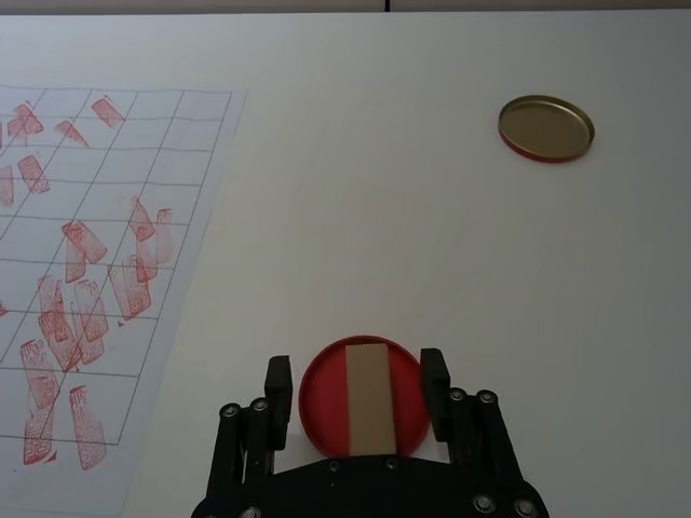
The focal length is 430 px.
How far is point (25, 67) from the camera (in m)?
0.352
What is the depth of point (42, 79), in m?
0.344
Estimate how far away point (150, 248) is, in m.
0.262
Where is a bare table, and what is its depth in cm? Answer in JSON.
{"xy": [410, 216], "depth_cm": 26.9}
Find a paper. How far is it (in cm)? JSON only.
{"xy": [120, 281], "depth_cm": 25.1}
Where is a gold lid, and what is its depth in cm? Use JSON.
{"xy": [547, 128], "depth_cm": 29.7}
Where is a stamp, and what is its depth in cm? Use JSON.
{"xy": [369, 400], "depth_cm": 19.1}
